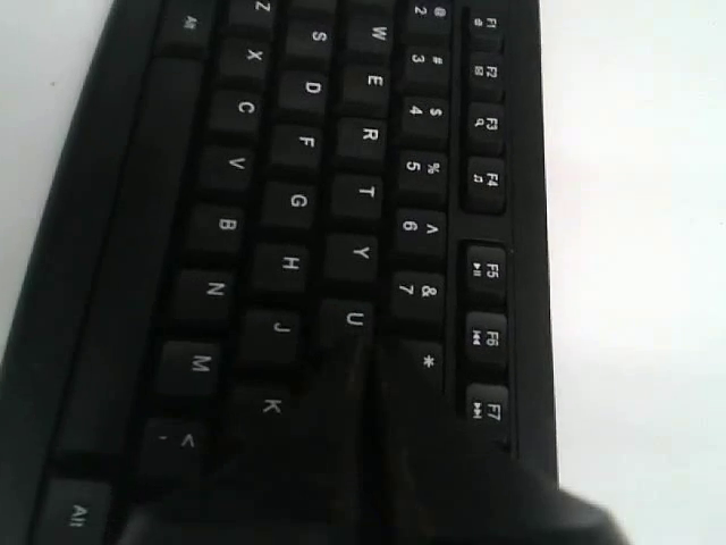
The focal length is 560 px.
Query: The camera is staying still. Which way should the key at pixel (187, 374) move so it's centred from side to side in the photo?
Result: right
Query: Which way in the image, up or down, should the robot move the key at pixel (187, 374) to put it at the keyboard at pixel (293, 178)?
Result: up
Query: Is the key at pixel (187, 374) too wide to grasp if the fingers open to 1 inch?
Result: no
